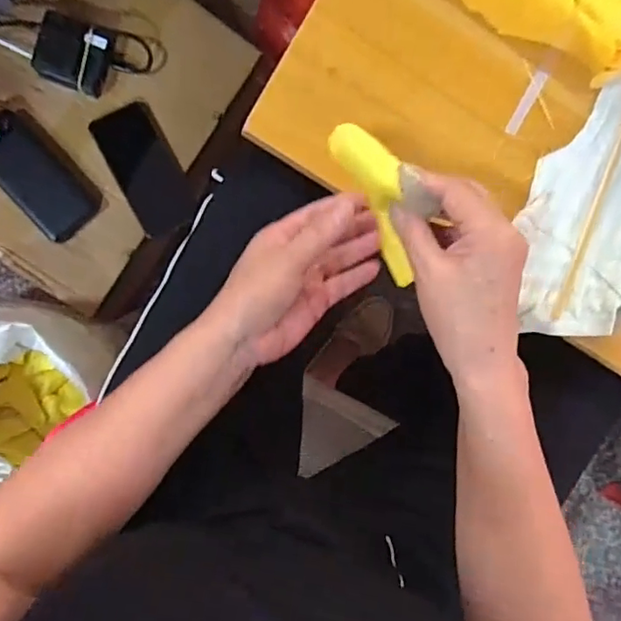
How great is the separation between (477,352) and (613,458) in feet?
2.815

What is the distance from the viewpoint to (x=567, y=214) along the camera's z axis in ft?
1.511

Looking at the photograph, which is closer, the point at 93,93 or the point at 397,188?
the point at 397,188

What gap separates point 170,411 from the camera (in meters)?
0.347

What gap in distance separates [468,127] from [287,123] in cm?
14.8

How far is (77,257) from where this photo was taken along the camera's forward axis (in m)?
0.697

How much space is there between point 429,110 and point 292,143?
116 millimetres

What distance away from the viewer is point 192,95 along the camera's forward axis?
74.4 centimetres

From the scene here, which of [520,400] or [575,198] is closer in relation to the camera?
[520,400]

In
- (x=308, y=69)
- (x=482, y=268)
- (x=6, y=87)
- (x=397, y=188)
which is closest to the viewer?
(x=482, y=268)

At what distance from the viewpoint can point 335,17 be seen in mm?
440

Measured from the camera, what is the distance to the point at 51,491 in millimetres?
314

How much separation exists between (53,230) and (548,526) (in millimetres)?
631

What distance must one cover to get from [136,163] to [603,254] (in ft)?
1.820

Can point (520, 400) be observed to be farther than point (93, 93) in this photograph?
No

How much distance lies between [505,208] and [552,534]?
0.833ft

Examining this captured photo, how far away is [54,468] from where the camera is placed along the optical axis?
322 mm

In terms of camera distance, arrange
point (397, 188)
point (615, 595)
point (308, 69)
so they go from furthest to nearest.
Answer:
point (615, 595)
point (308, 69)
point (397, 188)

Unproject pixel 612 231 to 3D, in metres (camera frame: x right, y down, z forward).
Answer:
(0.252, -0.063, 0.469)

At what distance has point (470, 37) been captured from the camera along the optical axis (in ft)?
1.495

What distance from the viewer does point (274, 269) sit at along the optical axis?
1.189 feet

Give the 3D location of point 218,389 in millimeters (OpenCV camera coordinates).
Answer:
(-62, 55, 363)

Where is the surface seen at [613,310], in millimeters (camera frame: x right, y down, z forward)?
(247, 2, 453)
